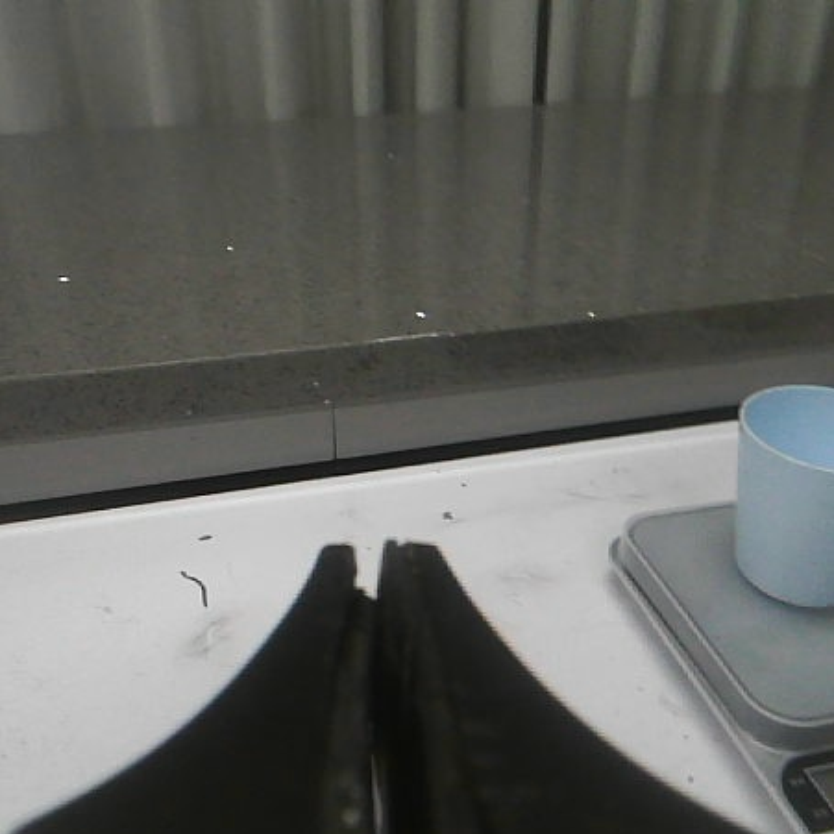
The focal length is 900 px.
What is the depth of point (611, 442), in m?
0.626
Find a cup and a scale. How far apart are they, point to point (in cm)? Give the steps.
Cup: at (820, 492), depth ~ 38.4 cm
Scale: at (829, 668), depth ~ 39.2 cm
Difference in the image plane ~ 7.6 cm
Depth difference = 39.2 - 38.4 = 0.8 cm
Straight-line distance = sqrt(difference in the image plane**2 + depth difference**2) = sqrt(7.6**2 + 0.8**2) = 7.6 cm
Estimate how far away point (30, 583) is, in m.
0.503
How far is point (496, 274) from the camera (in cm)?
65.1
